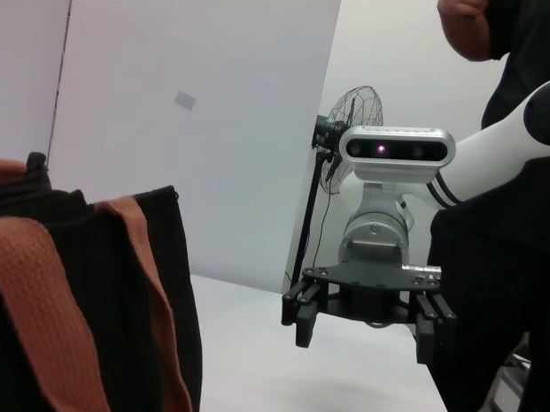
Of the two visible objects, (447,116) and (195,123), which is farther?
(447,116)

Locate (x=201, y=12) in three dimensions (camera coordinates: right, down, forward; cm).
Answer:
(-10.8, -28.5, 80.0)

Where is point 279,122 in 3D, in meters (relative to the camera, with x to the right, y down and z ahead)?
(0.007, -0.127, 0.819)

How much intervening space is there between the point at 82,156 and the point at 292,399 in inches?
20.60

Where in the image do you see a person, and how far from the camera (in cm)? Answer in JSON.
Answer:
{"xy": [499, 250], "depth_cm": 84.6}

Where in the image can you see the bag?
(127, 295)

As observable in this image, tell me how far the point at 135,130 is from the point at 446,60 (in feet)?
4.194

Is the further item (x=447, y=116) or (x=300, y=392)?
(x=447, y=116)

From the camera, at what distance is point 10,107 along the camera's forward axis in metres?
0.725

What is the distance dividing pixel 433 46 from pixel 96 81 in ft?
4.188

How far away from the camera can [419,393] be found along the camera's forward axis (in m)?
0.594

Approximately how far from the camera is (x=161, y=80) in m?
0.819

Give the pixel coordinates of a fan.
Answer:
[347, 124]

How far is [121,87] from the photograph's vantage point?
0.825 metres

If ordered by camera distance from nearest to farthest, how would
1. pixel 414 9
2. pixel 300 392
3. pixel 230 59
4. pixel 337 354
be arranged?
pixel 300 392
pixel 337 354
pixel 230 59
pixel 414 9

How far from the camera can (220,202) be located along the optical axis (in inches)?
33.17

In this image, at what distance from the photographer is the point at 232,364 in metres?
0.560

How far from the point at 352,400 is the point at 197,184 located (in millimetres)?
426

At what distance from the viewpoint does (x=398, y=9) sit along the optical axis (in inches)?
69.40

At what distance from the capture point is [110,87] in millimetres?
826
